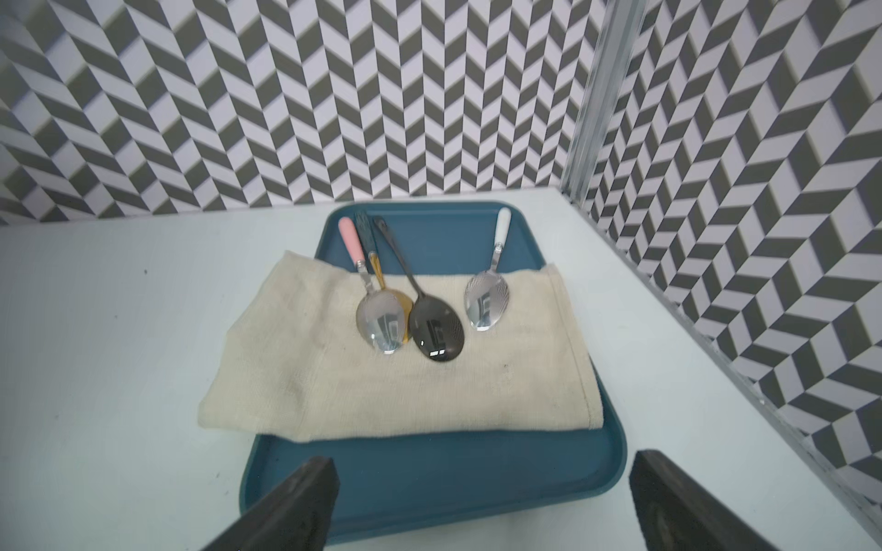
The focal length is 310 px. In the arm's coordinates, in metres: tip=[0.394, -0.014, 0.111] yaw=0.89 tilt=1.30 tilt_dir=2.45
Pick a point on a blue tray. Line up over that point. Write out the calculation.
Blue tray: at (429, 477)
Going straight down, the gripper lands at: (452, 541)
Offset right in the picture ≈ -0.014 m
Offset up in the picture ≈ 0.026 m
Picture right, in the arm's axes = (cos(yaw), sin(yaw)) = (cos(0.89), sin(0.89)) = (0.629, 0.777)
Picture up, in the arm's axes = (-sin(yaw), cos(yaw)) = (-0.777, 0.629)
Move = offset right × picture right + offset up × picture up = -0.014 × (0.629, 0.777) + 0.026 × (-0.777, 0.629) = (-0.029, 0.005) m
Goal = tip + move = (0.394, -0.014) + (-0.029, 0.005) = (0.365, -0.009) m
Length of the move = √((-0.029)² + 0.005²) = 0.029 m
Lined up already (within 0.02 m)? 0.029 ≥ 0.02, so no
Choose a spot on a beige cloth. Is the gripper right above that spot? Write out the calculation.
Beige cloth: at (405, 380)
Going straight down, the gripper lands at: (452, 541)
Offset right in the picture ≈ -0.034 m
Offset up in the picture ≈ 0.080 m
Picture right, in the arm's axes = (cos(yaw), sin(yaw)) = (cos(0.89), sin(0.89)) = (0.629, 0.777)
Picture up, in the arm's axes = (-sin(yaw), cos(yaw)) = (-0.777, 0.629)
Move = offset right × picture right + offset up × picture up = -0.034 × (0.629, 0.777) + 0.080 × (-0.777, 0.629) = (-0.084, 0.024) m
Goal = tip + move = (0.394, -0.014) + (-0.084, 0.024) = (0.310, 0.010) m
Length of the move = √((-0.084)² + 0.024²) = 0.087 m
Lined up (within 0.02 m)? 0.087 ≥ 0.02, so no
